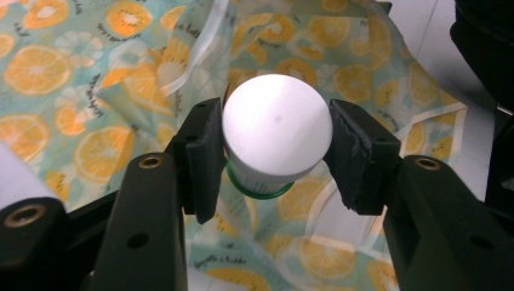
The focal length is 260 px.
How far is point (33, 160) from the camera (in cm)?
21.9
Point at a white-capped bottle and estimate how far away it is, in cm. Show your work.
Location: (275, 136)
Endpoints: (225, 142), (331, 126)
Size in pixels = sqrt((331 - 225)**2 + (142 - 126)**2) = 107 px
Actual size ~ 3.8 cm
Distance = focal length * actual size / size in pixels = 260 * 3.8 / 107 = 9.2 cm
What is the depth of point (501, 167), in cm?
28.0
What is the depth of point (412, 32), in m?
0.351
